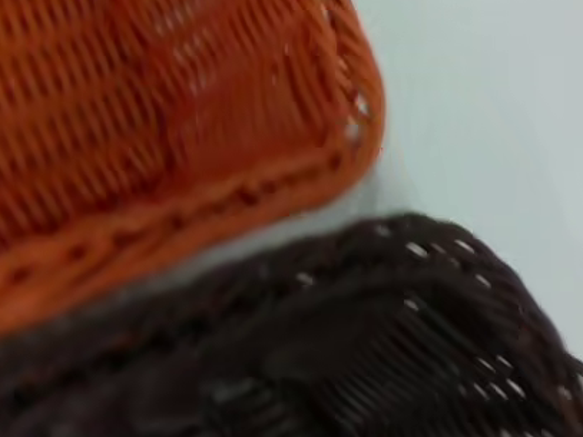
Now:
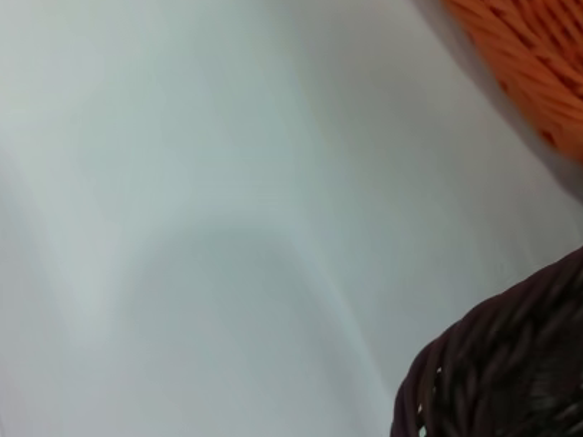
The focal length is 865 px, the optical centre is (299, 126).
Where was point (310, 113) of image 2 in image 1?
out of view
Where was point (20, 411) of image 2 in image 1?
out of view
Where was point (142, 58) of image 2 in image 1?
out of view
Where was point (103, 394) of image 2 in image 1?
out of view
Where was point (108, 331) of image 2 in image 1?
out of view
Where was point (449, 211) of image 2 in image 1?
out of view
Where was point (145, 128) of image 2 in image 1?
out of view
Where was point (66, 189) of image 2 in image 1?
out of view
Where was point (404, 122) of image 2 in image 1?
out of view
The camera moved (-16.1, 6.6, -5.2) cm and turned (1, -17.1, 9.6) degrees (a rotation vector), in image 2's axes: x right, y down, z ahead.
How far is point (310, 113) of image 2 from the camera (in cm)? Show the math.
Match in image 1: out of view, so can't triangulate
Estimated depth ≈ 34.4 cm
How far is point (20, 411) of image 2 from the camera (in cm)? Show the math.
Match in image 1: out of view, so can't triangulate
Estimated depth ≈ 30.1 cm
